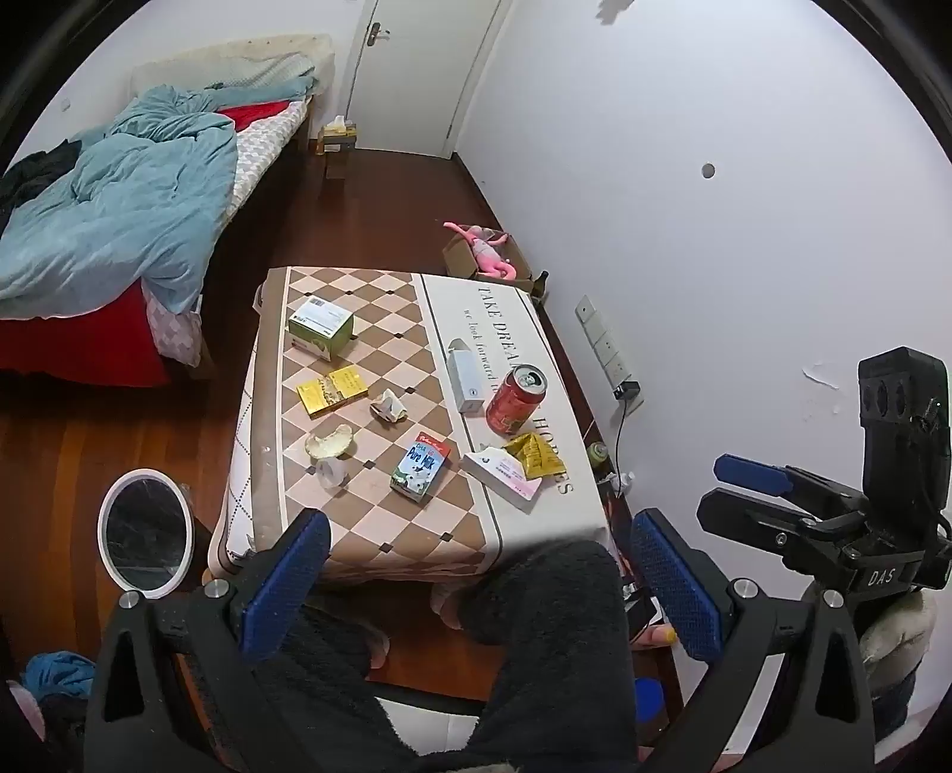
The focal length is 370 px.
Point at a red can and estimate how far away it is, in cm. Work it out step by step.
Location: (523, 387)
Edge pixels: (500, 386), (532, 412)
Size in pixels = √((532 - 500)² + (412 - 386)²) = 41 px
True size ≈ 6.2 cm
Depth = focal length × true size / size in pixels = 370 × 6.2 / 41 = 56.0 cm
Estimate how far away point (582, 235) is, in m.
1.210
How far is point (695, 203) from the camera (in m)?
0.755
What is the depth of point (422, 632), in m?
0.763
